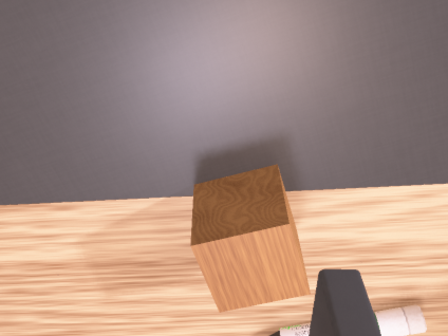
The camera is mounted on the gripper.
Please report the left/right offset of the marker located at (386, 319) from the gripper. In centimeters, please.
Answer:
Right by 11.6 centimetres
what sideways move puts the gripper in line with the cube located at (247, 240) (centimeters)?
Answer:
Right by 3.2 centimetres
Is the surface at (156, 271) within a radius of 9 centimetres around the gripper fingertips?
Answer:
Nope
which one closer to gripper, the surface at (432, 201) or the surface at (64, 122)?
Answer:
The surface at (64, 122)
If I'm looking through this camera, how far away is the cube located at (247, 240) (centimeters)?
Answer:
20.7 centimetres
